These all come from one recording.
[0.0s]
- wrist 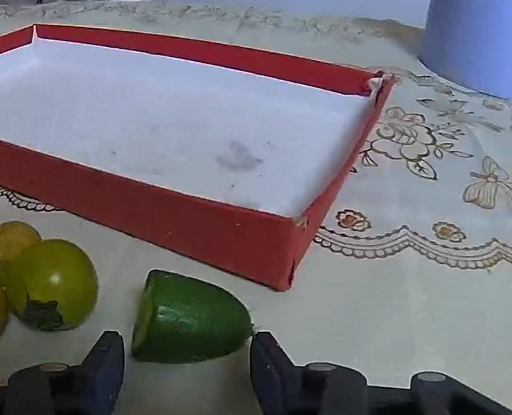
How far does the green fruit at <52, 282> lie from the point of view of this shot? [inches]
6.3 in.
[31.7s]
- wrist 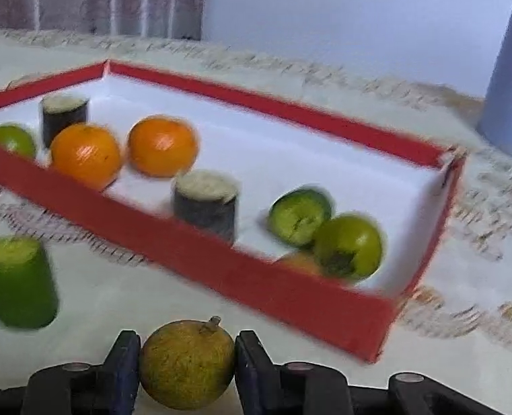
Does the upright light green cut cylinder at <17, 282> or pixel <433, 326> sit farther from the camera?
Pixel <433, 326>.
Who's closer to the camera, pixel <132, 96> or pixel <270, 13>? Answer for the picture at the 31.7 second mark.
Pixel <132, 96>.
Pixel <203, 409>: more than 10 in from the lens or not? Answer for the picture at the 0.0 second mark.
Nope.
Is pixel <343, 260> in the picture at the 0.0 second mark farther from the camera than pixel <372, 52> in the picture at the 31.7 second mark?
Nope.
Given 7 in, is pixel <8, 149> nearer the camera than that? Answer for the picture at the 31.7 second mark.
Nope.
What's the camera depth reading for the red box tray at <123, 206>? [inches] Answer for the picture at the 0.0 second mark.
8.3 in.
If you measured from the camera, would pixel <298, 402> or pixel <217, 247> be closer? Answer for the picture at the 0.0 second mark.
Pixel <298, 402>.
